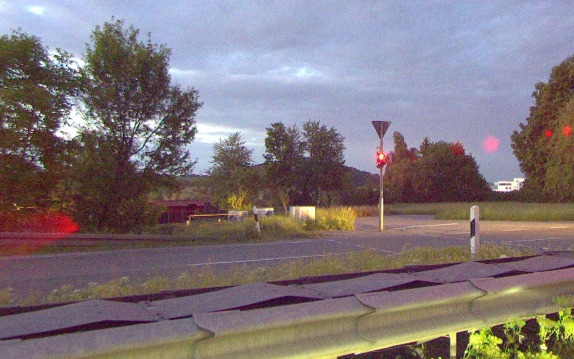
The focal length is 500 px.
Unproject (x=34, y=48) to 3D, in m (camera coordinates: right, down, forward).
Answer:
(-7.18, -3.61, 14.79)

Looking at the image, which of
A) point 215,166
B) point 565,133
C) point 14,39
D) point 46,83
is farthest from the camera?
point 215,166

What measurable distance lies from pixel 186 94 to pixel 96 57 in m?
3.17

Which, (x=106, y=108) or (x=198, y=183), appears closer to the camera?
(x=106, y=108)

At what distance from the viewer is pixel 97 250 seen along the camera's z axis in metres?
13.3

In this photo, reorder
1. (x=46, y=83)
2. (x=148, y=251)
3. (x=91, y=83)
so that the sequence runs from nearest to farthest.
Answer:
(x=148, y=251) < (x=46, y=83) < (x=91, y=83)

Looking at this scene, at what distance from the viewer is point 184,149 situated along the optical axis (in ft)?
63.5

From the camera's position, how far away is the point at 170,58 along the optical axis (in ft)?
56.8

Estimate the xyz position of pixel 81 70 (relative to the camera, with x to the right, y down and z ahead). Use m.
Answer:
(-6.47, -3.30, 16.25)

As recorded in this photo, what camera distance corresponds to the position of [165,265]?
1052 cm

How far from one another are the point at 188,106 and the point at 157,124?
1234 millimetres

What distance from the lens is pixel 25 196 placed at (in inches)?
647

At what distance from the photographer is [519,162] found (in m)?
39.1

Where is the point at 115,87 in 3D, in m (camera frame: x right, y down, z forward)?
(-5.17, -2.66, 15.49)

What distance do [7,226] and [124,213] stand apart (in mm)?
3369

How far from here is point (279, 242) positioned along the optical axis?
49.8ft

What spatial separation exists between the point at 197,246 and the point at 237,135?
207 feet

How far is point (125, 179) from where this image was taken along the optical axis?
1779cm

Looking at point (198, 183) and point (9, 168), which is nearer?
point (9, 168)

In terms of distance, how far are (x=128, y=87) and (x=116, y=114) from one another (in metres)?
0.96

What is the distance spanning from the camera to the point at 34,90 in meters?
14.8

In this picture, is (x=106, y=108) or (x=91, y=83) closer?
(x=106, y=108)

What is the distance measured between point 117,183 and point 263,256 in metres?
8.12
